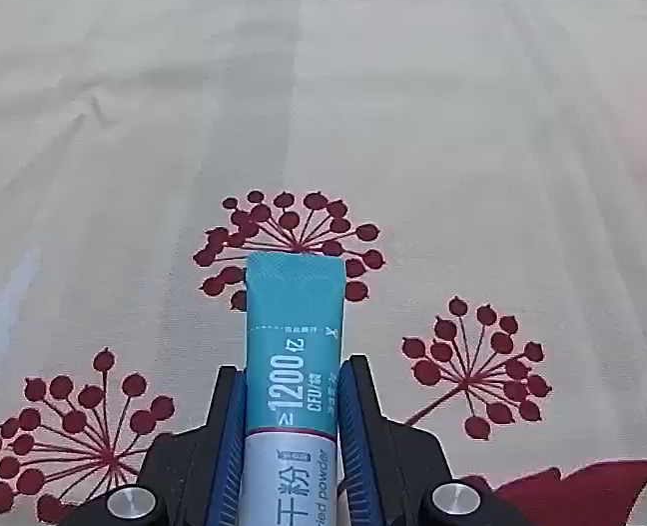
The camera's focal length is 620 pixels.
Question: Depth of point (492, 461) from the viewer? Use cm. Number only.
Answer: 14.6

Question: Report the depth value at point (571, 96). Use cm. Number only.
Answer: 26.2

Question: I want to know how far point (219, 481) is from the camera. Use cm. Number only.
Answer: 9.0

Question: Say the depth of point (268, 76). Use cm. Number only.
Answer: 25.5

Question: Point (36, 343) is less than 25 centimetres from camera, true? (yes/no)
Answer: yes

